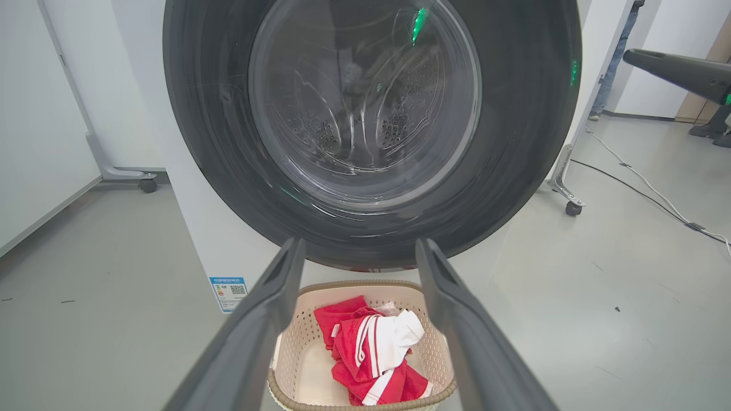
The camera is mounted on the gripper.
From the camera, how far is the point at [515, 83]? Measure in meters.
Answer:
0.320 m
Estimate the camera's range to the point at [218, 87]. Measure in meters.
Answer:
0.351 m
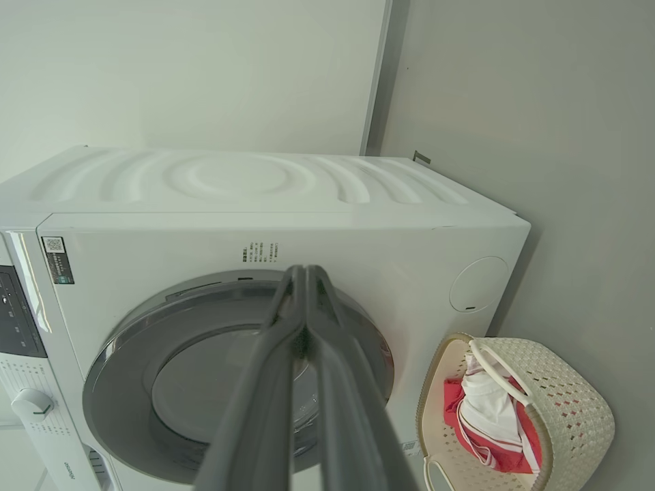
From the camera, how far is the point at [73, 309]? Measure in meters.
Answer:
0.407 m
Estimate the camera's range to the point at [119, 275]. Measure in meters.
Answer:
0.413 m
